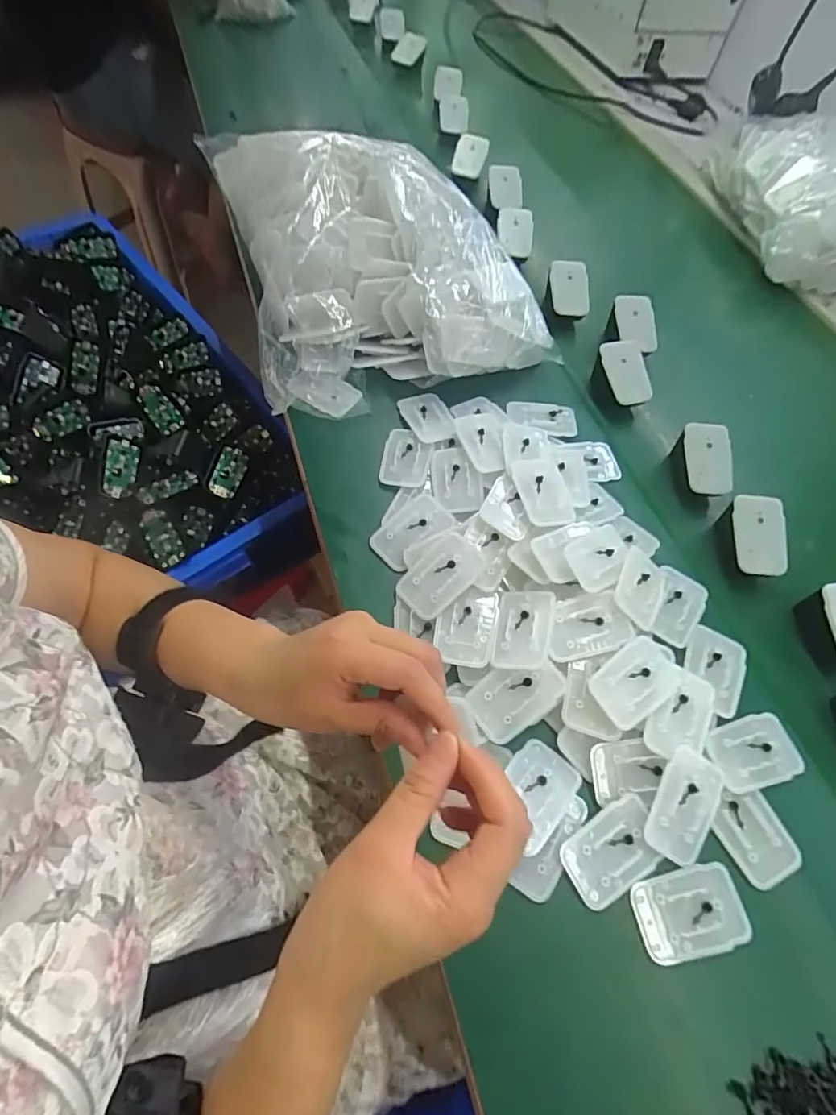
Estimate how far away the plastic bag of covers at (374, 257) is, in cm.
54.2
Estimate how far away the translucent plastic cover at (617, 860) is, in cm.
34.3
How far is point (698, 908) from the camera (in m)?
0.330
